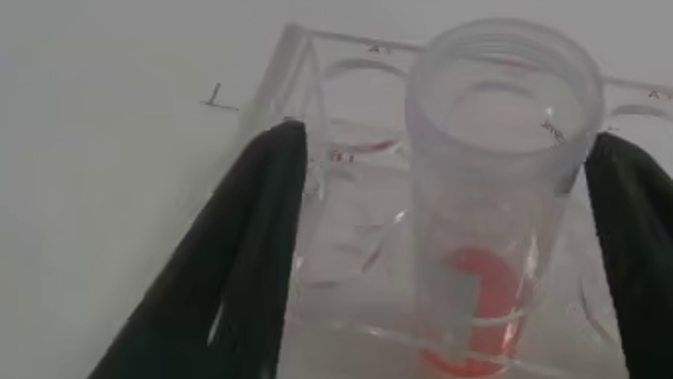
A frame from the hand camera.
Q1. Work out how far point (x=660, y=176) is from the camera's viewpoint.
A1. about 10.8cm

Q2. So how far away from us is point (x=664, y=378) in this picture?
A2. about 9.0cm

Q3. How far back from the lens is point (x=190, y=129)?
A3. about 26.1cm

